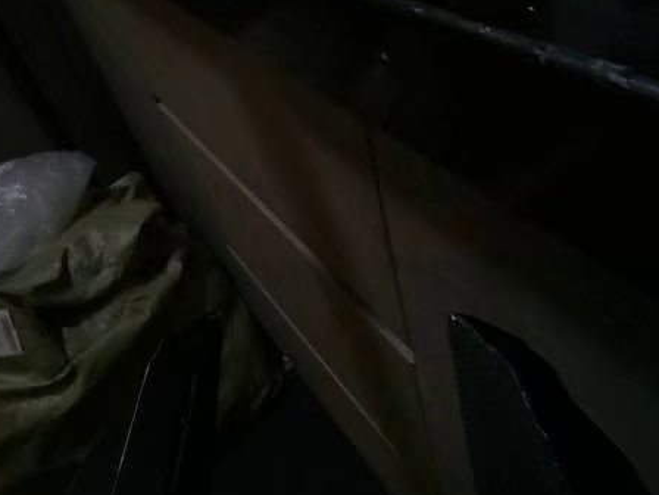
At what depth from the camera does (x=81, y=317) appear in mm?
808

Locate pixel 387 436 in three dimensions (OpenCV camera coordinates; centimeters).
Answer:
(5.9, 19.4, 61.9)

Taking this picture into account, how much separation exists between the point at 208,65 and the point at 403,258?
20.9cm

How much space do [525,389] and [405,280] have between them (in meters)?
0.222

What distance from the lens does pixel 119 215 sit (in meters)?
0.880

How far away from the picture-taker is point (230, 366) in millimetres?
908

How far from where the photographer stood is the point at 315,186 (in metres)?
0.346

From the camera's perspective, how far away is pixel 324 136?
29.2cm

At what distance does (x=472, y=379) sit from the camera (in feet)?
0.336

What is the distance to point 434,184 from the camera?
0.221 m

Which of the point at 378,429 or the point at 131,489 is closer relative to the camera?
the point at 131,489

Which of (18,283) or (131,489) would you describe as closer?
(131,489)

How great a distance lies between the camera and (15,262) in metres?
0.872

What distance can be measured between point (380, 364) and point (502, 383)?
1.223 feet

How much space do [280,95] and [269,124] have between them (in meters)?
0.044

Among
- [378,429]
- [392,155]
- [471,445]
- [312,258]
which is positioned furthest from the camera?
[378,429]

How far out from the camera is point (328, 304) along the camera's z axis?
0.496 meters

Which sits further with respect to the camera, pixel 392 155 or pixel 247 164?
pixel 247 164

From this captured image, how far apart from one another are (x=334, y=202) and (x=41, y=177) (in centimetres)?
74.0

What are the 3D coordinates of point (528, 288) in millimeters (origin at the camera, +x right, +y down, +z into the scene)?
(64, 13, 196)

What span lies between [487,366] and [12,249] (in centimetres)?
92.4

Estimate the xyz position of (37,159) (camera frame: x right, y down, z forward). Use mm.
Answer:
(-476, -144, 938)

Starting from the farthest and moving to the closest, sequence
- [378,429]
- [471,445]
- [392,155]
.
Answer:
[378,429] → [392,155] → [471,445]
